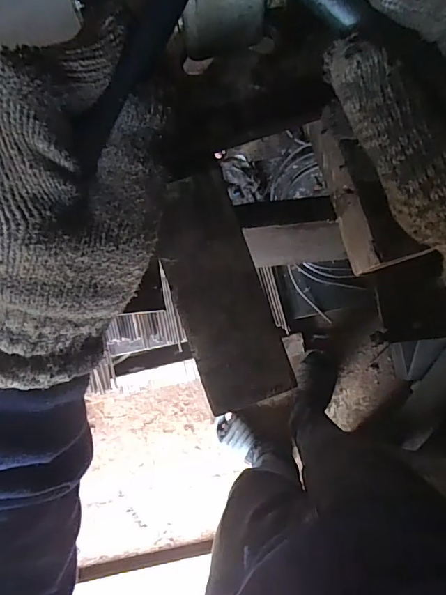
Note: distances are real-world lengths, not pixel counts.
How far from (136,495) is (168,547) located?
16.6 cm

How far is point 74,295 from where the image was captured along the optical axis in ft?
0.568

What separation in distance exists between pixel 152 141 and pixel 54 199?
0.146 feet

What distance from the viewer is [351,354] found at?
3.979 ft

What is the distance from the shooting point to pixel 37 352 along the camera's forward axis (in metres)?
0.186

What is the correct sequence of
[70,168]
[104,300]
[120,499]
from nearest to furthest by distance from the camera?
[70,168], [104,300], [120,499]

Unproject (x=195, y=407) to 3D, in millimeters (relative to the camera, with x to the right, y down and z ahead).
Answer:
(-78, 313, 1217)

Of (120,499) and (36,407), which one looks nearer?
(36,407)

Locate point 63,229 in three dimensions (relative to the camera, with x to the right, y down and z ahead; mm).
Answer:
(-59, -25, 160)

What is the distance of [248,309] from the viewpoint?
0.238m

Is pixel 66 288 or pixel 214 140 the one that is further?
pixel 214 140

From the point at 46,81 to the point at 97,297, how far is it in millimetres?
81

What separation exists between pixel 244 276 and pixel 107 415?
1.083 m

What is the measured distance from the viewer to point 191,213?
0.241 m

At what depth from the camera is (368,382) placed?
1.204 metres

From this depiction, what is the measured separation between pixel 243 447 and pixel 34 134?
43.59 inches

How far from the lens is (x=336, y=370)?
120.8 centimetres

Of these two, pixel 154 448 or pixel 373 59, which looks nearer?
pixel 373 59

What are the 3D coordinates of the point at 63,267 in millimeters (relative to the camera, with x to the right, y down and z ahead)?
(-61, -12, 164)

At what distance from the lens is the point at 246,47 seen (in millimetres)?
233

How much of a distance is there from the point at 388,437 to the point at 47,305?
1180 millimetres

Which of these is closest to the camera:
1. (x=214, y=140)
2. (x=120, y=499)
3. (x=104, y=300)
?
(x=104, y=300)

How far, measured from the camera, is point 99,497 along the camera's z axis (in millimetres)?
1201
